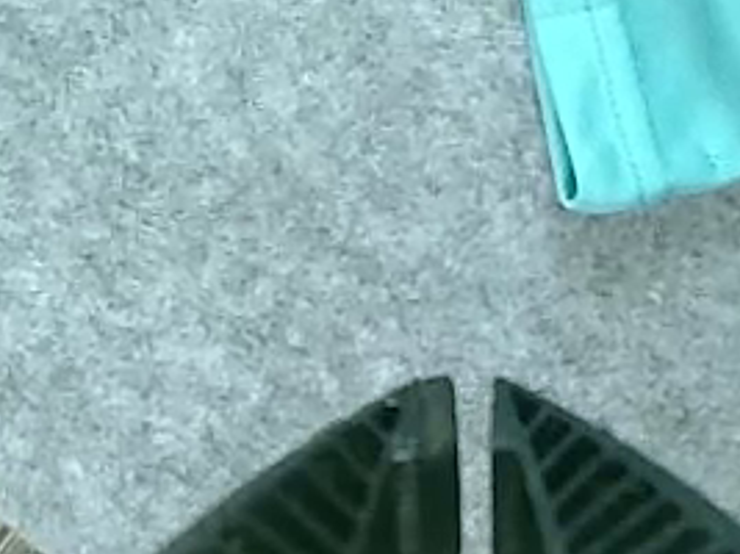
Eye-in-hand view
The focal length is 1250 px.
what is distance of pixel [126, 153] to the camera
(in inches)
10.9 inches.
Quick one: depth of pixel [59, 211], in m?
Pixel [59, 211] sits about 0.283 metres away.
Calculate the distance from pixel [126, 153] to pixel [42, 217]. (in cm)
roughly 2.4 centimetres
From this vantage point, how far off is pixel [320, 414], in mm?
Around 277 millimetres.
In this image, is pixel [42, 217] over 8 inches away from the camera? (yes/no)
yes
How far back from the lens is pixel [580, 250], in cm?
I'd estimate 25.6 centimetres.
